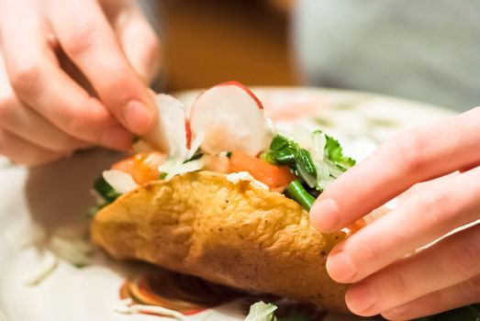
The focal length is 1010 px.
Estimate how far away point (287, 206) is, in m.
0.404
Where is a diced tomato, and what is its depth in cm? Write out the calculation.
Pixel: (261, 170)
Edge pixels: (230, 158), (291, 181)
Apparent size = sqrt((291 - 230)^2 + (181 - 158)^2) = 65 px
True size: about 2.7 cm
Distance = focal length * true size / apparent size = 1010 * 2.7 / 65 = 42.0 cm
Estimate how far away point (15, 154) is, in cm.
48.1
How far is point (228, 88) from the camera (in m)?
0.425
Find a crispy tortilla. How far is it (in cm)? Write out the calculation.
Pixel: (223, 236)
Edge pixels: (104, 208), (344, 285)
Apparent size = sqrt((344 - 104)^2 + (285 - 208)^2) = 252 px
True size: about 10.7 cm
Distance = focal length * true size / apparent size = 1010 * 10.7 / 252 = 42.9 cm
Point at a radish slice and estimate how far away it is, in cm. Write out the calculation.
Pixel: (229, 119)
Edge pixels: (196, 99), (267, 142)
Apparent size = sqrt((267 - 196)^2 + (142 - 99)^2) = 83 px
True size: about 3.5 cm
Distance = focal length * true size / apparent size = 1010 * 3.5 / 83 = 42.6 cm
